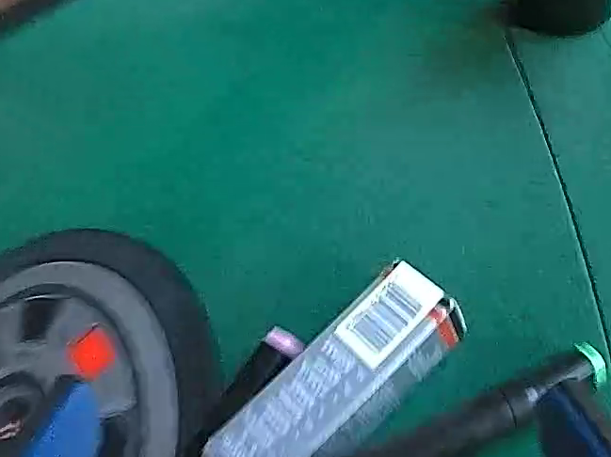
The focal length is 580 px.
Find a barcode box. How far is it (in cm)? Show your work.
Position in the image: (401, 326)
Edge pixels: (301, 354), (373, 429)
Size in pixels = √((373 - 301)² + (429 - 354)²) = 104 px
True size ≈ 3.5 cm
Distance from the camera = focal length · true size / size in pixels = 580 · 3.5 / 104 = 19.5 cm
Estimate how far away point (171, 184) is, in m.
0.296
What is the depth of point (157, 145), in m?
0.318
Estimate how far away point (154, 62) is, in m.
0.366
